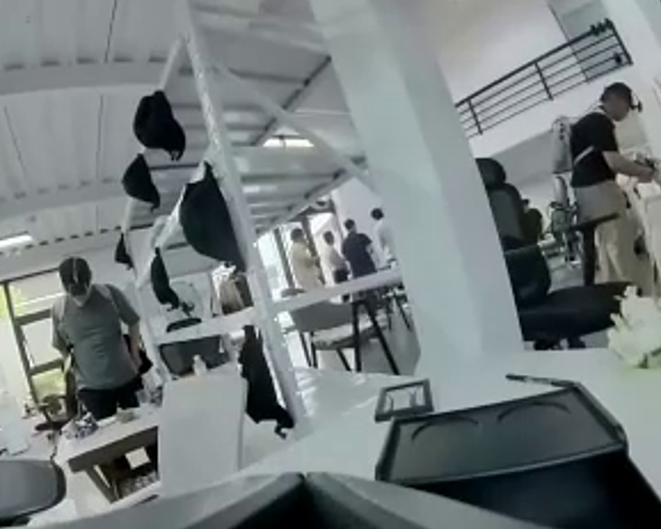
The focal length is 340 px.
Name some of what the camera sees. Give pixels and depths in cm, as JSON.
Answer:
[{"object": "box", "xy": [513, 440], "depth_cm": 30.1}]

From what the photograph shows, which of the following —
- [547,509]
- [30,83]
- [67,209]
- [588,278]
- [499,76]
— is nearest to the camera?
[547,509]

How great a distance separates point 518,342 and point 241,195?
881mm

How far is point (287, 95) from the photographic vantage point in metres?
1.419

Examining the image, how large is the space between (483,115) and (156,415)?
6.119 meters

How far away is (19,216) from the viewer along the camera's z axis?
281.3 cm

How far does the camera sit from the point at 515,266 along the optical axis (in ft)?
4.685

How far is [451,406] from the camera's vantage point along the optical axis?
1.871 ft

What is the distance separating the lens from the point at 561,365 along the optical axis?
1.970ft

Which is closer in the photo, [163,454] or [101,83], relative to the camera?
[163,454]

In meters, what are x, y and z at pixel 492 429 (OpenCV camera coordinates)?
(0.184, 0.179, 0.337)

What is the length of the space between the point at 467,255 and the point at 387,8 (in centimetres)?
78.3

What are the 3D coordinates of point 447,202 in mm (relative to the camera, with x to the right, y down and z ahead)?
(296, -160, 858)

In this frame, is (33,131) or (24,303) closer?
(33,131)

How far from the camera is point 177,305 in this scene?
4.499ft

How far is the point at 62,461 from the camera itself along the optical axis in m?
1.018

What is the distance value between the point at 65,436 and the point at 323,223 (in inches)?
197.30

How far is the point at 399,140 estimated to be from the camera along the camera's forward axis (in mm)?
924
